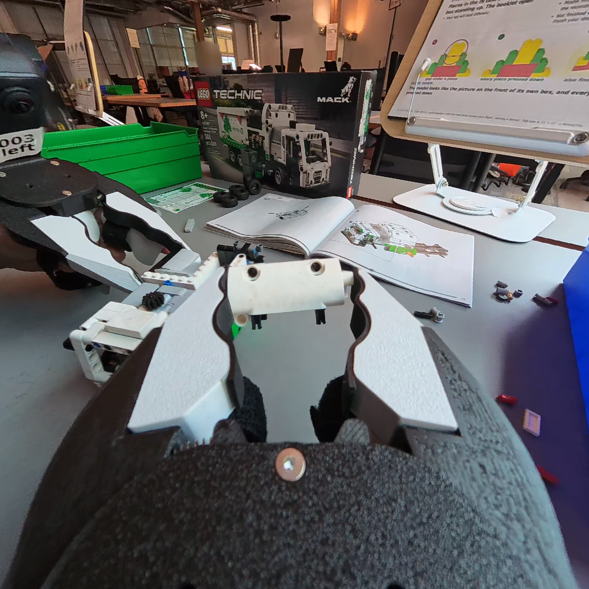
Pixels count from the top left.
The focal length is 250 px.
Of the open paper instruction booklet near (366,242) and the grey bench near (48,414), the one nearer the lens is the grey bench.
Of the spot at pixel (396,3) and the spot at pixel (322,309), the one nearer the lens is the spot at pixel (322,309).
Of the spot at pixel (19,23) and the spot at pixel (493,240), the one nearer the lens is the spot at pixel (493,240).
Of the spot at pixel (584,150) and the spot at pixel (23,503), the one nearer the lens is the spot at pixel (23,503).
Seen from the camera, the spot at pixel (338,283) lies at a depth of 12 cm.
